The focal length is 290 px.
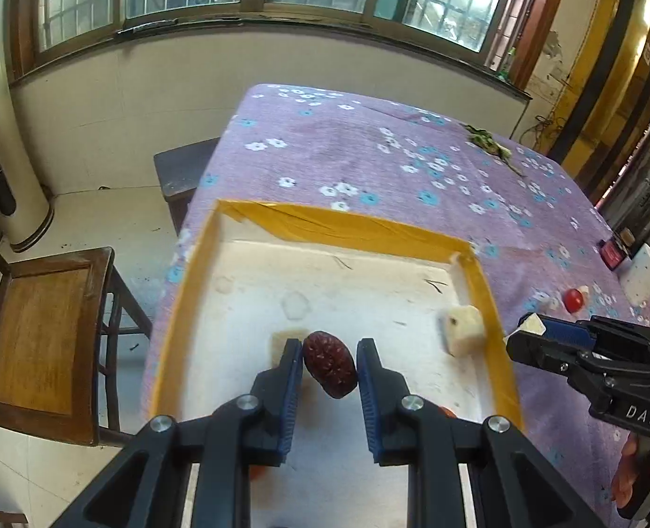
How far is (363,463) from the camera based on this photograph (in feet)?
0.496

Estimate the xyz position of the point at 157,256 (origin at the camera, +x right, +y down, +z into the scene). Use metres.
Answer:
(-0.733, -0.037, 1.114)

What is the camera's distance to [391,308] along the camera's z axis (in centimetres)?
23.1

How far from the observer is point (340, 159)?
0.363m

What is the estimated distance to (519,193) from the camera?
0.436 m

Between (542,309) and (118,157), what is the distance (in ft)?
5.614

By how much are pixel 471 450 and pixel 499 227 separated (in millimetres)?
361

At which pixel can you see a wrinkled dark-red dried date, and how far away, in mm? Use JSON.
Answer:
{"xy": [330, 364], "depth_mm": 112}

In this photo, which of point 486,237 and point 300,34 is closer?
point 486,237

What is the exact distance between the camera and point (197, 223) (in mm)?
254

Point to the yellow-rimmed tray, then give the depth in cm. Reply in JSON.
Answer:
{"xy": [332, 223], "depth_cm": 23.4}

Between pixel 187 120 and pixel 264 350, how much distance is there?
1.291 m

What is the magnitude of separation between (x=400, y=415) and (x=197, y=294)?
0.159 m

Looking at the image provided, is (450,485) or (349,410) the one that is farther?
(349,410)

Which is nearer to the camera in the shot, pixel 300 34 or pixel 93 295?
pixel 93 295

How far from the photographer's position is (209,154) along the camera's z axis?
2.606 ft

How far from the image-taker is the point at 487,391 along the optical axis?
18.9 centimetres

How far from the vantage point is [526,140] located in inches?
48.62

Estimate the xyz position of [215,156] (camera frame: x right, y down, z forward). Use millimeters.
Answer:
(-137, -135, 327)
